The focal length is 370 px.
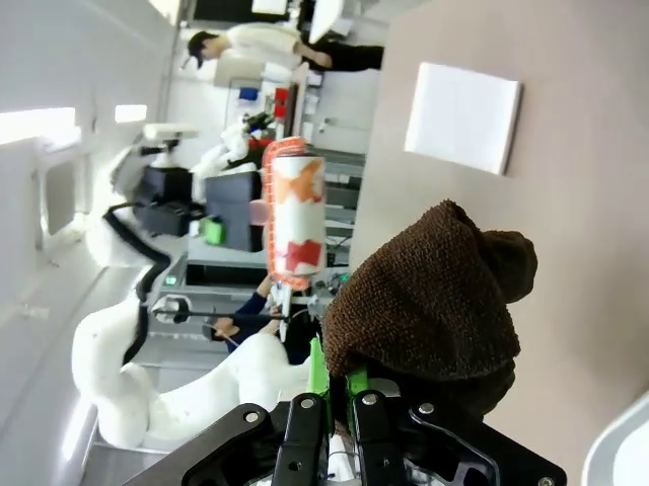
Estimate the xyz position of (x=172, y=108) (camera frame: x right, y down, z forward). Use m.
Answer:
(-2.290, -2.142, 5.028)

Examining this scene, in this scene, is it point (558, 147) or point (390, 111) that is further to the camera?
point (390, 111)

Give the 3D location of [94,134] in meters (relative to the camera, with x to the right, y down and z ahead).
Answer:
(-2.077, -1.051, 2.799)

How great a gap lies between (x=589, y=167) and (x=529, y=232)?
95 millimetres

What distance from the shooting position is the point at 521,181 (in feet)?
1.12

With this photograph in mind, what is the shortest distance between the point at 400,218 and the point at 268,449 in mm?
578

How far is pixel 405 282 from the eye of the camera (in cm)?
12.6

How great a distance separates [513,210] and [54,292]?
118.70 inches

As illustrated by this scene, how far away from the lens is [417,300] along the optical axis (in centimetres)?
12.4

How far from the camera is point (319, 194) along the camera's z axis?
31.9 cm

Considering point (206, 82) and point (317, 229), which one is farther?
point (206, 82)

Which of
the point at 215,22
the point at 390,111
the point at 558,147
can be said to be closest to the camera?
the point at 558,147

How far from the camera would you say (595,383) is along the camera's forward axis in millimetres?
226

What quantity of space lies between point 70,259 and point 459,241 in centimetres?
328.5

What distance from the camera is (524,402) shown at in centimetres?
30.4

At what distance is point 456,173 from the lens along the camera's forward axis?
1.524 feet

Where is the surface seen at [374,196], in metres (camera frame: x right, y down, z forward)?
(0.106, -0.111, 0.765)

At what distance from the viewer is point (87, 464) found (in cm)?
241.4

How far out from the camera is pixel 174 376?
3.69 m

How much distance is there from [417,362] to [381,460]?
0.05 meters

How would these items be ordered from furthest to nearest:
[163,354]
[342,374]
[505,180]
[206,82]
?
1. [206,82]
2. [163,354]
3. [505,180]
4. [342,374]

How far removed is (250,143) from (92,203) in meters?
1.90

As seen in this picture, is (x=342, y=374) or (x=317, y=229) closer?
(x=342, y=374)
